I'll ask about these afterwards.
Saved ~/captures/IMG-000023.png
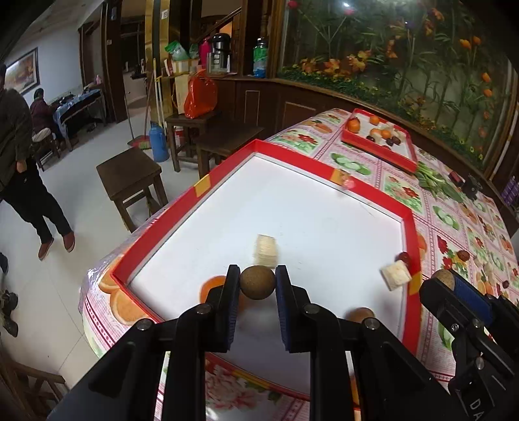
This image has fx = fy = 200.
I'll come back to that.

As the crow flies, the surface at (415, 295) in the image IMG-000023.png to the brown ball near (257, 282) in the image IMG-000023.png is 160mm.
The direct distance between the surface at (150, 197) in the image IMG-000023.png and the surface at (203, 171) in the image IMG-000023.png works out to 356mm.
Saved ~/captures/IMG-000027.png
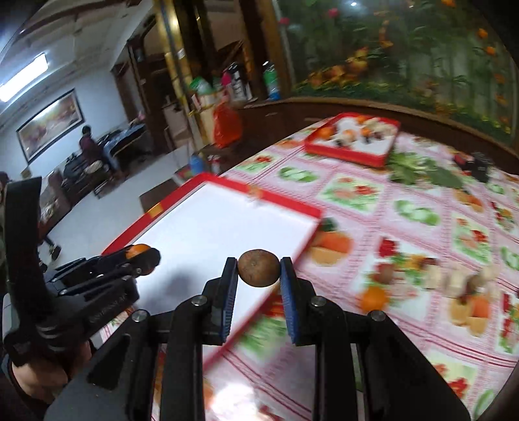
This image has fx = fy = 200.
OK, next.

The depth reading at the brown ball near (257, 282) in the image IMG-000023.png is 107mm.
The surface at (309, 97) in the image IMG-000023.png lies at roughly 1053mm from the camera.
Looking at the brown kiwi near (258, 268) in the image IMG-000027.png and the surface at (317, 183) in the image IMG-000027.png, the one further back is the surface at (317, 183) in the image IMG-000027.png.
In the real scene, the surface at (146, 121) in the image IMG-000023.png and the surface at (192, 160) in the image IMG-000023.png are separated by 794mm, point to point.
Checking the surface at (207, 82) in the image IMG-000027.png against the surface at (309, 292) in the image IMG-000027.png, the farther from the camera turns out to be the surface at (207, 82) in the image IMG-000027.png.
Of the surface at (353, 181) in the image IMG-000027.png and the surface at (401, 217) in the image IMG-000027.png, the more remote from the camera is the surface at (353, 181) in the image IMG-000027.png.
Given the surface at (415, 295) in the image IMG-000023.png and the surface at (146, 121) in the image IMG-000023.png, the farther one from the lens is the surface at (146, 121) in the image IMG-000023.png.
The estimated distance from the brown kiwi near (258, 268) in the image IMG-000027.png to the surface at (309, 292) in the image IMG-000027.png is 35mm.
